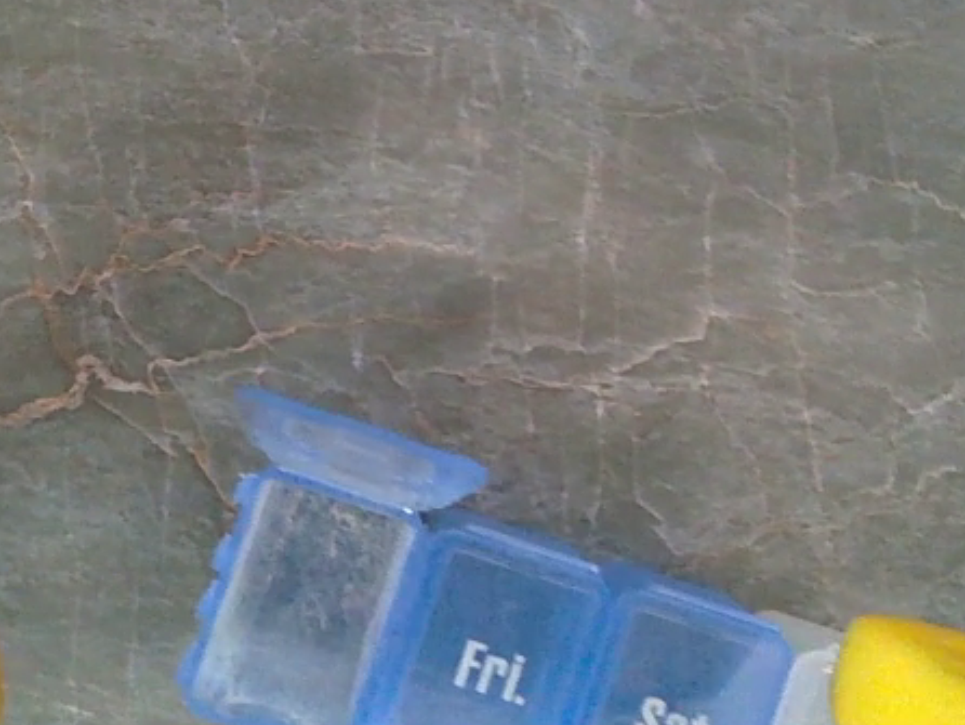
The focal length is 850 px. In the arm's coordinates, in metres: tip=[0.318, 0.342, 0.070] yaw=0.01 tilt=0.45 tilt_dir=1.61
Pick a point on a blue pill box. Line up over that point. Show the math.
Blue pill box: at (509, 676)
Going straight down, the gripper lands at: (421, 577)
Offset right in the image ≈ 0.013 m
Offset up in the image ≈ -0.014 m
Image right, in the arm's axes = (cos(yaw), sin(yaw)) = (cos(0.01), sin(0.01)) = (1.000, 0.010)
Image up, in the arm's axes = (-sin(yaw), cos(yaw)) = (-0.010, 1.000)
Move = offset right * image right + offset up * image up = 0.013 * (1.000, 0.010) + (-0.014) * (-0.010, 1.000) = (0.013, -0.014) m
Goal = tip + move = (0.318, 0.342) + (0.013, -0.014) = (0.331, 0.328) m
Distance to move = sqrt(0.013^2 + (-0.014)^2) = 0.019 m
Lined up before the move (within 0.02 m)? 0.019 < 0.02, so yes
